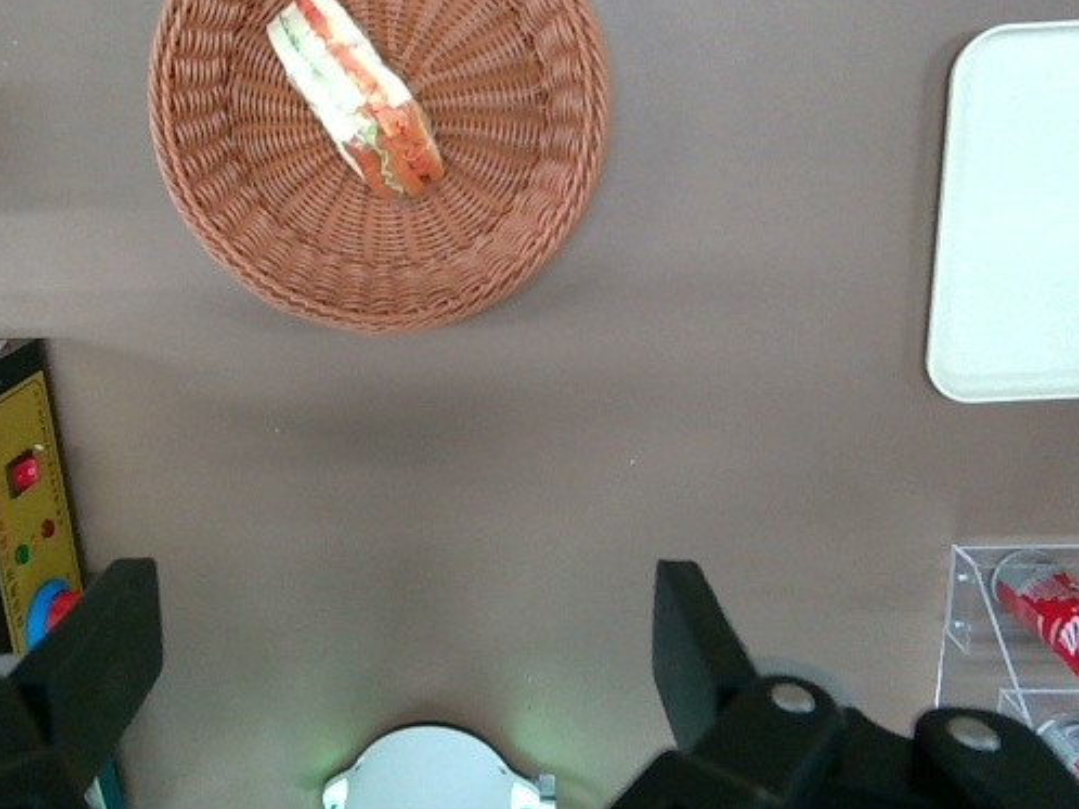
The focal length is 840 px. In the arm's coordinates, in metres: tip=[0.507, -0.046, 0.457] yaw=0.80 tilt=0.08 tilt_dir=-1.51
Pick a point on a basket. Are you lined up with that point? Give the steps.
Basket: pixel (492, 207)
Going straight down, the gripper lands at: (487, 241)
Gap right in the image ≈ 0.004 m
Gap up in the image ≈ 0.023 m
Image right, in the arm's axes = (cos(yaw), sin(yaw)) = (cos(0.80), sin(0.80)) = (0.697, 0.717)
Image up, in the arm's axes = (-sin(yaw), cos(yaw)) = (-0.717, 0.697)
Move = gap right × image right + gap up × image up = 0.004 × (0.697, 0.717) + 0.023 × (-0.717, 0.697) = (-0.014, 0.019) m
New position = tip + move = (0.507, -0.046) + (-0.014, 0.019) = (0.493, -0.027) m
Distance to move = √((-0.014)² + 0.019²) = 0.024 m
Lined up (within 0.02 m)? 0.024 ≥ 0.02, so no
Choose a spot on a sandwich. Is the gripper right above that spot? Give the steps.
Sandwich: pixel (354, 90)
Going straight down, the gripper lands at: (487, 241)
Gap right in the image ≈ -0.071 m
Gap up in the image ≈ 0.101 m
Image right, in the arm's axes = (cos(yaw), sin(yaw)) = (cos(0.80), sin(0.80)) = (0.697, 0.717)
Image up, in the arm's axes = (-sin(yaw), cos(yaw)) = (-0.717, 0.697)
Move = gap right × image right + gap up × image up = -0.071 × (0.697, 0.717) + 0.101 × (-0.717, 0.697) = (-0.122, 0.019) m
New position = tip + move = (0.507, -0.046) + (-0.122, 0.019) = (0.385, -0.027) m
Distance to move = √((-0.122)² + 0.019²) = 0.123 m
Lined up (within 0.02 m)? 0.123 ≥ 0.02, so no
